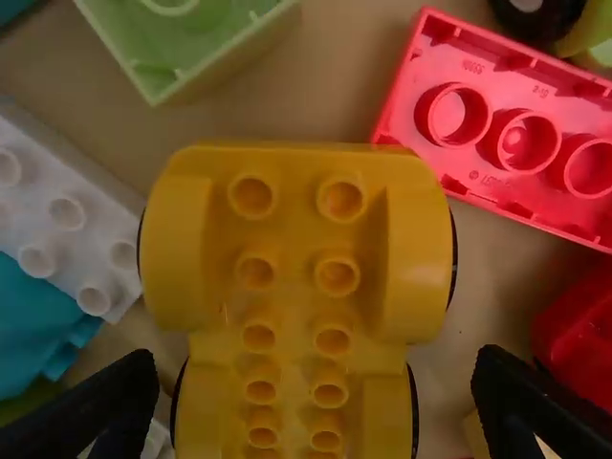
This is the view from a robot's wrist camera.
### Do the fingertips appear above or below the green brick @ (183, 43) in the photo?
below

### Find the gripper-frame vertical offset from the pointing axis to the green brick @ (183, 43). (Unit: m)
up 0.074 m

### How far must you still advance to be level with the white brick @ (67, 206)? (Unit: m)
0.013 m

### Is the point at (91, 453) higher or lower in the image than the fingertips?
lower

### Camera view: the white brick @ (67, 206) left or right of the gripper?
left

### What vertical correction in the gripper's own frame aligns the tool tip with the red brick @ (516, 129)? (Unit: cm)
up 5.7 cm

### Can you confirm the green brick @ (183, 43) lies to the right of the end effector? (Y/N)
N

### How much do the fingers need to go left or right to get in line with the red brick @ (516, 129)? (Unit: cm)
right 4.5 cm

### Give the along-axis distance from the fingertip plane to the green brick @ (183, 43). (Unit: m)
0.012 m

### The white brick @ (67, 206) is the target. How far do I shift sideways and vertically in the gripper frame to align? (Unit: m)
left 0.060 m / up 0.039 m

